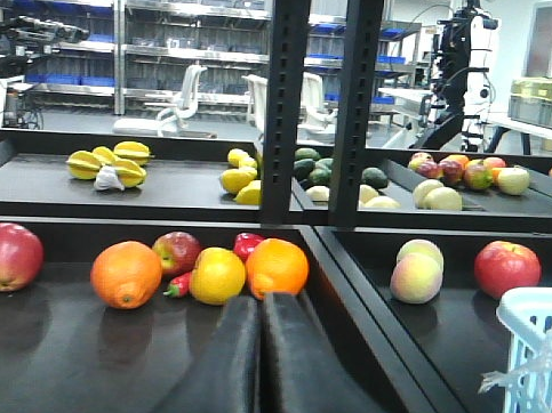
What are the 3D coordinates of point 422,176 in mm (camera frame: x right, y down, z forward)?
(389, -81, 1520)

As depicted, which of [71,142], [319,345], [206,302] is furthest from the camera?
[71,142]

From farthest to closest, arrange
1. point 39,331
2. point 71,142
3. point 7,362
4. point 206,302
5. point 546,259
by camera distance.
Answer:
1. point 71,142
2. point 546,259
3. point 206,302
4. point 39,331
5. point 7,362

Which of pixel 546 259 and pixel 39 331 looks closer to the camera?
pixel 39 331

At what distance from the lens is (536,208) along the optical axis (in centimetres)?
149.3

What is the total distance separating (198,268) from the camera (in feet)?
2.575

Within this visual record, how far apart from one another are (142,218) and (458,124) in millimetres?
1979

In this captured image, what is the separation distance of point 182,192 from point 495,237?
712 millimetres

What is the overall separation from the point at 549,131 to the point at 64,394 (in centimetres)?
254.8

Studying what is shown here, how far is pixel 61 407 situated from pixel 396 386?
0.325 m

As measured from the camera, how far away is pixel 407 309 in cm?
84.5

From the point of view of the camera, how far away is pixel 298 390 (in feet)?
0.268

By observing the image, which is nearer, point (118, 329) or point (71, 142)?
point (118, 329)

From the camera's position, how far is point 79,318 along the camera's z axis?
74.0 cm

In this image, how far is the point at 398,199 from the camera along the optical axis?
4.740 ft

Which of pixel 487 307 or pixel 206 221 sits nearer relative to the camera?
pixel 487 307

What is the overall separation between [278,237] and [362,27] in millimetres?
369

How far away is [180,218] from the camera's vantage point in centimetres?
103.0

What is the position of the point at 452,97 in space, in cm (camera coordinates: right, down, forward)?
(81.4, -50.7, 264.7)

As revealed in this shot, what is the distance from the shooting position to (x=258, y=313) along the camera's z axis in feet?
0.366

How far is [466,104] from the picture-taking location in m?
2.544

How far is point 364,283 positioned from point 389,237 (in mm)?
237

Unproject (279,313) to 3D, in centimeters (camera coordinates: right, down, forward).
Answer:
(0.1, 2.0, 10.8)
